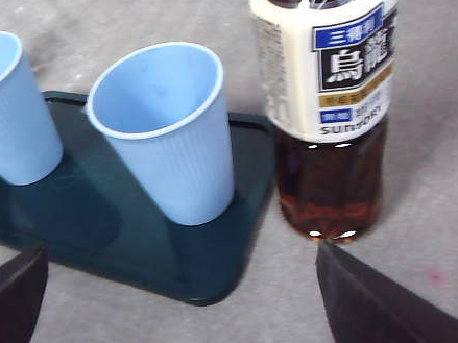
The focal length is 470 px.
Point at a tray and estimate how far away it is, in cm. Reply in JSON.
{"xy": [100, 220], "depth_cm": 35.2}
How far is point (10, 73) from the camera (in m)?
0.324
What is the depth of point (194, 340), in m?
0.281
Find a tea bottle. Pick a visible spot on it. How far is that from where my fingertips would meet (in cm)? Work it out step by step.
Where the fingertips would meet: pixel (185, 258), depth ≈ 12.3 cm
Tea bottle: pixel (324, 74), depth ≈ 20.0 cm
Forward = object depth - fingertip depth = 20.0 - 12.3 = 7.7 cm
Right of the fingertips ≈ 6.0 cm
Down from the fingertips ≈ -6.0 cm
Total distance = √(forward² + right² + down²) = √(7.7² + 6.0² + (-6.0)²) = 11.5 cm
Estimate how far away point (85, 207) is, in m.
0.363
